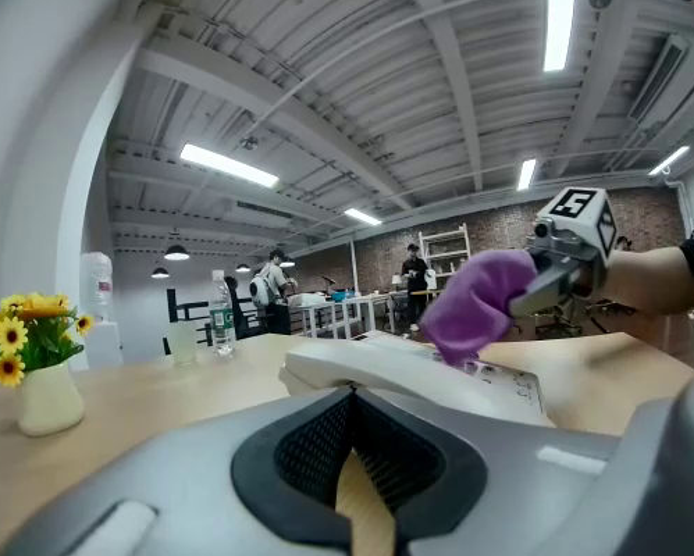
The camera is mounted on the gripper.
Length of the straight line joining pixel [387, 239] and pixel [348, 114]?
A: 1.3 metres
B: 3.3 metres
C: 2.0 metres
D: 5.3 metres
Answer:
B
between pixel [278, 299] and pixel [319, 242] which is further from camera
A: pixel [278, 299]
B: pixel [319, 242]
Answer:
B
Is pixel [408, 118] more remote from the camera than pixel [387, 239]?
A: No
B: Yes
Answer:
A
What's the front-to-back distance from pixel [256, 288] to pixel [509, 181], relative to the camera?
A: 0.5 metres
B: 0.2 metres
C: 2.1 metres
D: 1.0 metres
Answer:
D
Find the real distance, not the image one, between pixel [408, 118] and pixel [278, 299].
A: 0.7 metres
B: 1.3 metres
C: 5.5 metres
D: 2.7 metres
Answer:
D
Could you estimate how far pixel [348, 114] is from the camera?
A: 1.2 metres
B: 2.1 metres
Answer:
B
